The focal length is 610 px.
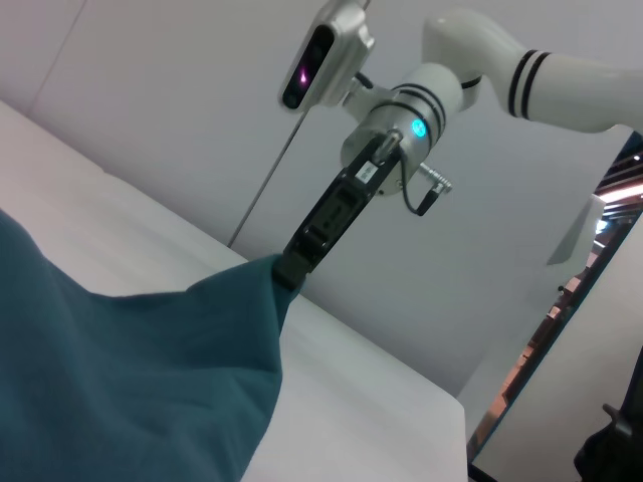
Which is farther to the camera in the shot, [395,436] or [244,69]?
[244,69]

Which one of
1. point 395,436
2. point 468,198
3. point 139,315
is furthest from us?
point 468,198

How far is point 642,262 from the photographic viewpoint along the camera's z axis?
8.324ft

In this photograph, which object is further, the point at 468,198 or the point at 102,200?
the point at 468,198

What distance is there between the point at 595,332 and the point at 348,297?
208.9 cm

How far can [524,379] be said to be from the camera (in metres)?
2.660

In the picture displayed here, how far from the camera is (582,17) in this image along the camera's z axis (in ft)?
2.525

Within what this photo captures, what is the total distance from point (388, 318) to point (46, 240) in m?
0.484

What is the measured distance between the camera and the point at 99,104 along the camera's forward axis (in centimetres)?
91.9

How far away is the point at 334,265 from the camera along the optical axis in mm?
860

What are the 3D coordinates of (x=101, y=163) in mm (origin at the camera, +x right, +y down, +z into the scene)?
(-318, -123, 922)

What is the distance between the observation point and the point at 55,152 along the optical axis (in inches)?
30.92

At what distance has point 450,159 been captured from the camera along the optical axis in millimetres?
817

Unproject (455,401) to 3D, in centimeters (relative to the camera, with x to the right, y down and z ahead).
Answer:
(17.0, 18.8, 74.3)

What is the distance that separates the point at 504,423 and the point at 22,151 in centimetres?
246.4

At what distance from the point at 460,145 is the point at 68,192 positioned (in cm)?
48.7

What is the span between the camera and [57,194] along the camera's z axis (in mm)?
623
